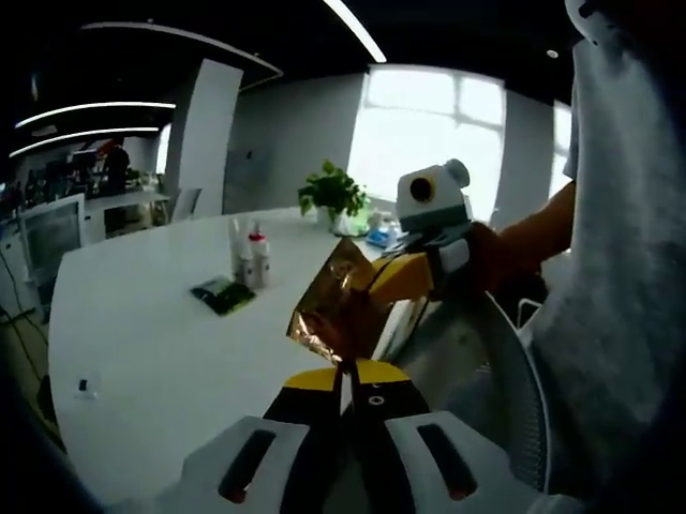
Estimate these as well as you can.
The range from the camera to the crinkled gold-brown foil packet seen at x=330, y=306 is 0.12 metres.
Between the spot at x=273, y=233 and the flat green packet seen at x=223, y=295, the one that lies farther from the camera is the spot at x=273, y=233.
Straight-line distance, the potted plant seen at x=333, y=194 to the crinkled gold-brown foil packet seen at x=330, y=306: 1.14 metres.
